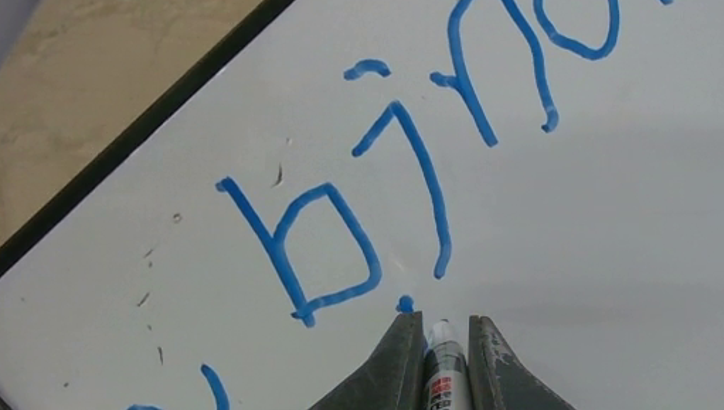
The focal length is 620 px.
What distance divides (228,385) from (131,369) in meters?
0.028

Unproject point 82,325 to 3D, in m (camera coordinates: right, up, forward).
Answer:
(-0.080, -0.035, 0.191)

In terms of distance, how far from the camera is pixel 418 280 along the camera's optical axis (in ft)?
0.644

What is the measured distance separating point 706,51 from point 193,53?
498 millimetres

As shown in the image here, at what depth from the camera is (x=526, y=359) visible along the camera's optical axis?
202 mm

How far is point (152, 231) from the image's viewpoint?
0.621ft

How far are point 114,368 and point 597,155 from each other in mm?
164

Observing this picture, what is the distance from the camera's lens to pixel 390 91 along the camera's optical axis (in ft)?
0.622

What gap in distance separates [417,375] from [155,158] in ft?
0.383

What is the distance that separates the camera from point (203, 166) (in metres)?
0.188

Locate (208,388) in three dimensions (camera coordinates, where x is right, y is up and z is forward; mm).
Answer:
(-46, -56, 195)

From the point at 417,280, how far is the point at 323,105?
61 millimetres

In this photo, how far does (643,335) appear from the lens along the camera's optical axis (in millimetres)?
204

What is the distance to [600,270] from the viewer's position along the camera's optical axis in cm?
20.0

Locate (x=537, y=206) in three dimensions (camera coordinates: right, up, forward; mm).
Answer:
(58, 0, 196)

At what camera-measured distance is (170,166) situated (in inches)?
7.39

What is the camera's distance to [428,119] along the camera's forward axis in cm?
19.1

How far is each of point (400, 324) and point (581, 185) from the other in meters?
0.098
